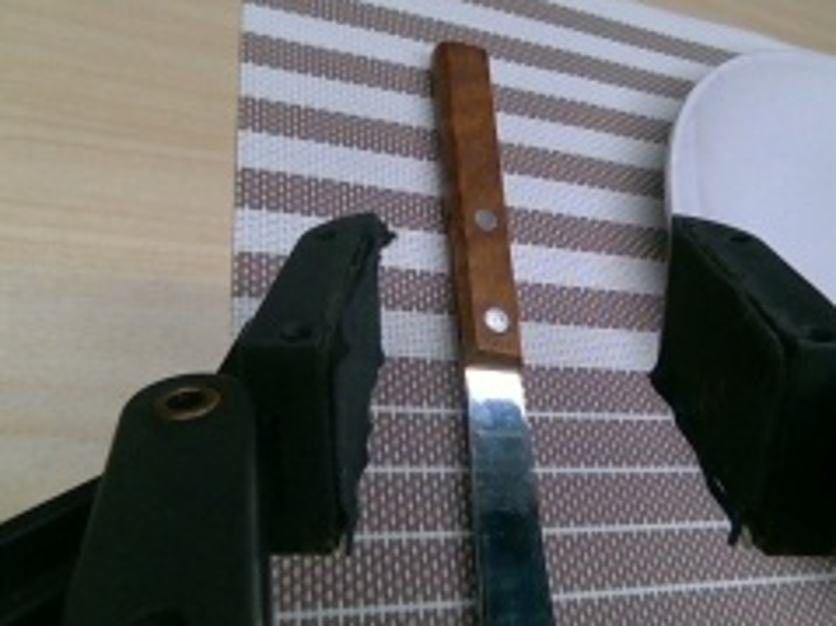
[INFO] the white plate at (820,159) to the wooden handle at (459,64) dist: 13.5 centimeters
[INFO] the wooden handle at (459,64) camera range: 20.9 centimeters
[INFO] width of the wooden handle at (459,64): 1.4 centimeters
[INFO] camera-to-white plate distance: 25.9 centimeters
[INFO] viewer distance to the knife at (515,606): 13.9 centimeters
